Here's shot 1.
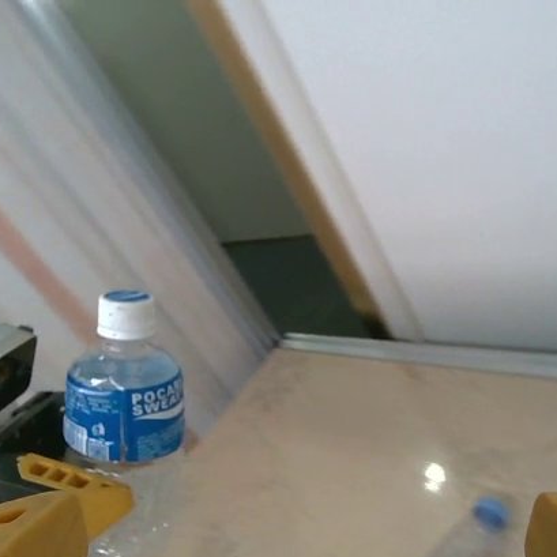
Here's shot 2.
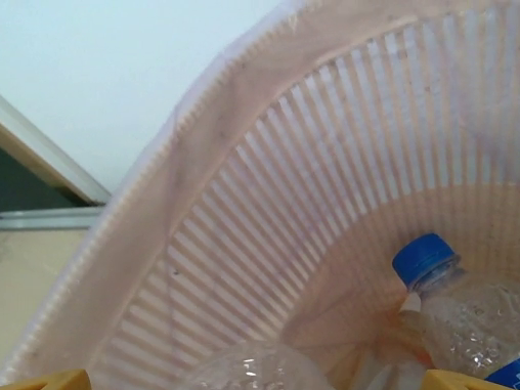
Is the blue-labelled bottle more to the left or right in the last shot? right
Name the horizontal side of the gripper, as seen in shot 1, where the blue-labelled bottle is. left
